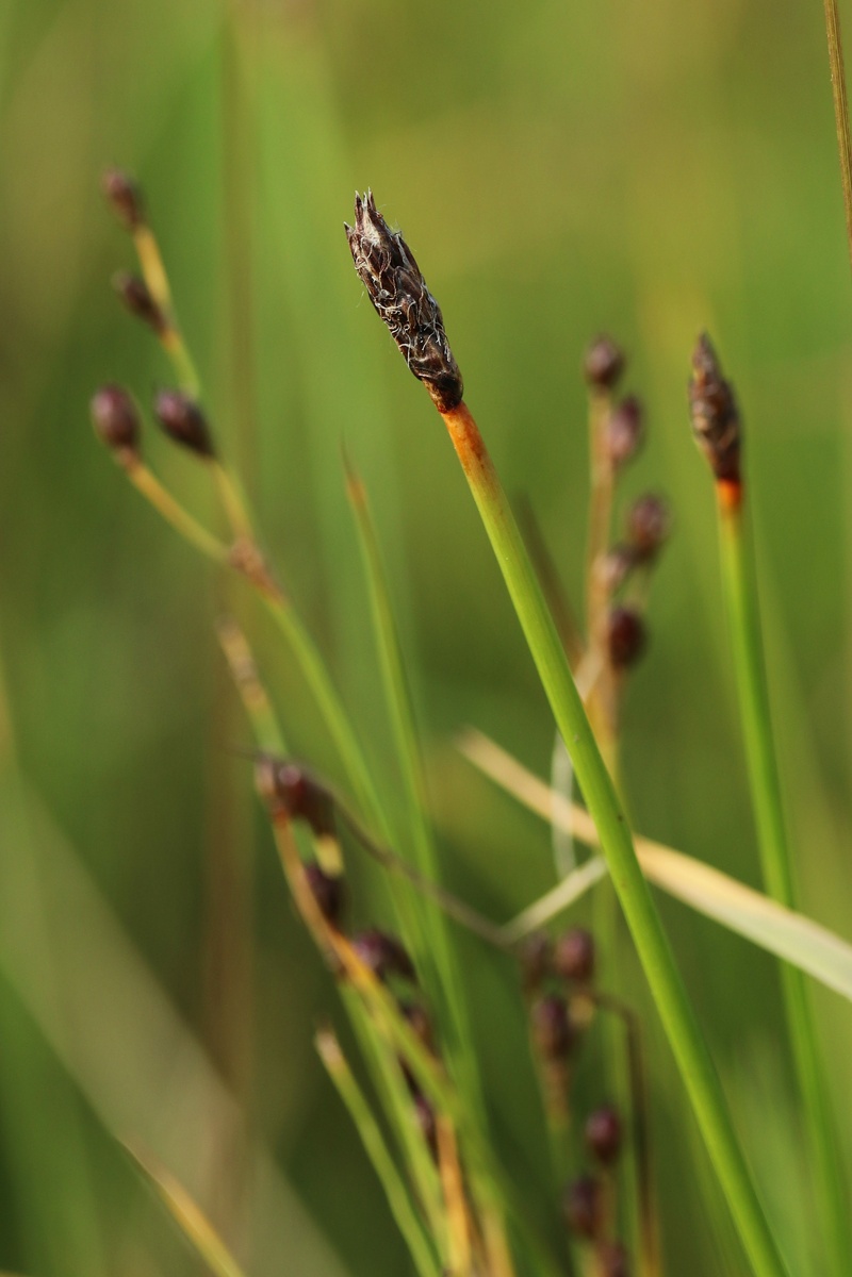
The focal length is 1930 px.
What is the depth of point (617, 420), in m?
0.119
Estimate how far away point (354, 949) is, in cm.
10.5
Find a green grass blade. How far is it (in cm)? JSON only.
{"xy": [415, 794], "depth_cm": 11.2}
